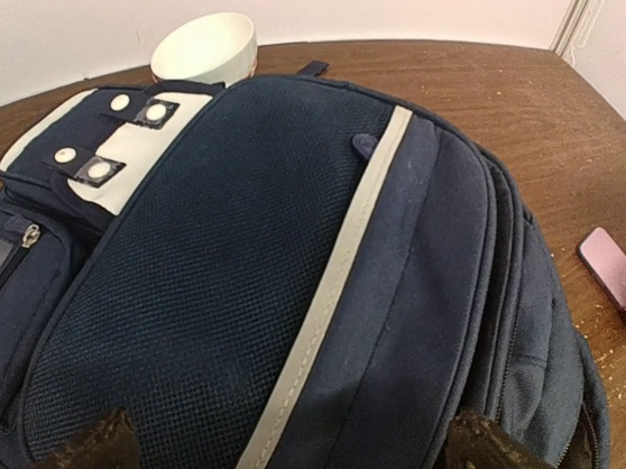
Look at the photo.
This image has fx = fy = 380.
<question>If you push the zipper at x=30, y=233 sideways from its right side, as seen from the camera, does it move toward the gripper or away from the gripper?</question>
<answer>away from the gripper</answer>
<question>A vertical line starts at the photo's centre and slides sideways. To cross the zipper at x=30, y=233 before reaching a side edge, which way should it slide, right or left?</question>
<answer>left</answer>
